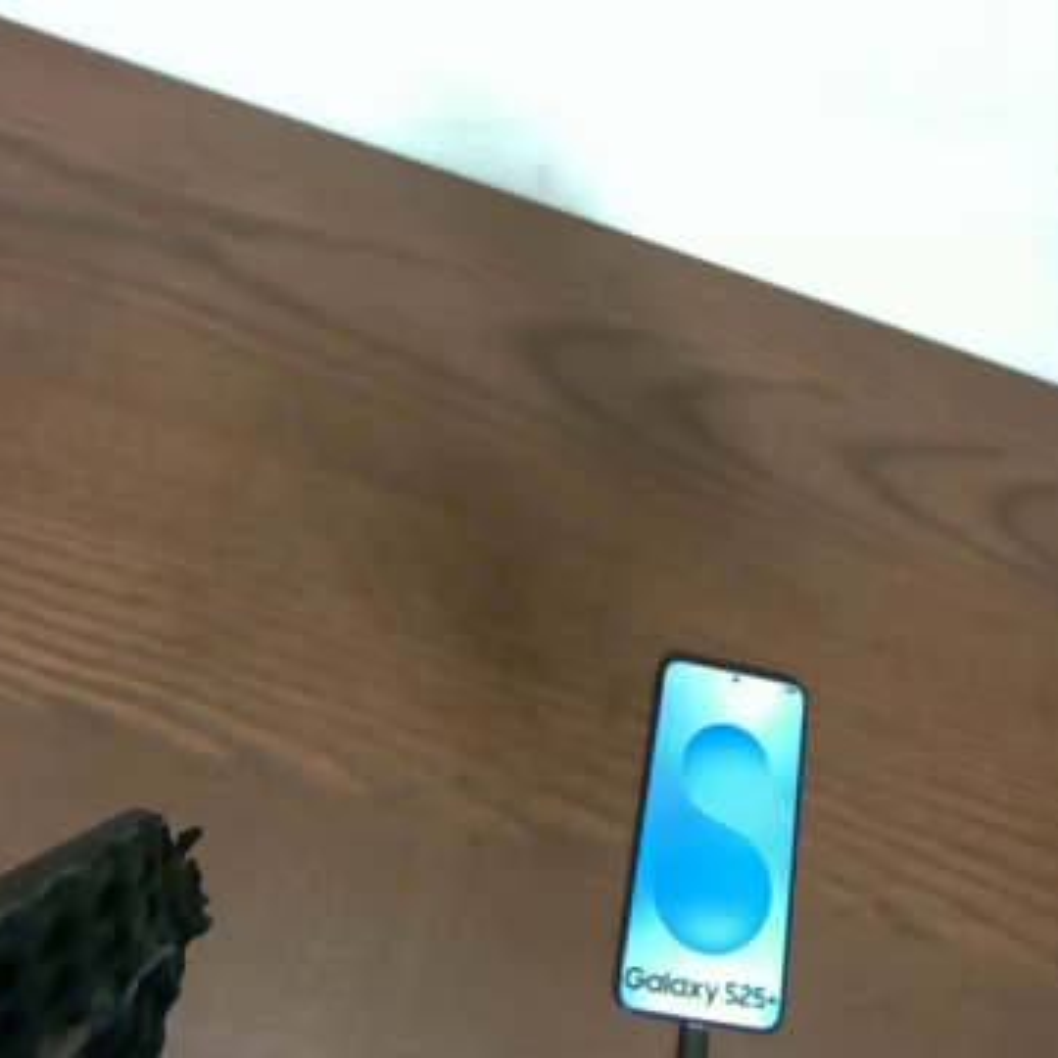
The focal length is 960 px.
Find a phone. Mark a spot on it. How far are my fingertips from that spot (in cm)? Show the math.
Where the fingertips would meet: pixel (630, 867), depth ≈ 9.5 cm
Phone: pixel (721, 803), depth ≈ 44.5 cm
Ahead = object depth - fingertip depth = 44.5 - 9.5 = 35.0 cm
Right of the fingertips ≈ 3.9 cm
Down from the fingertips ≈ 9.4 cm
Distance = √(ahead² + right² + down²) = √(35.0² + 3.9² + 9.4²) = 36.4 cm
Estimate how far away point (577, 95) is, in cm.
51.0
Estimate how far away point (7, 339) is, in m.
0.462
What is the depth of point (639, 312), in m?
0.560
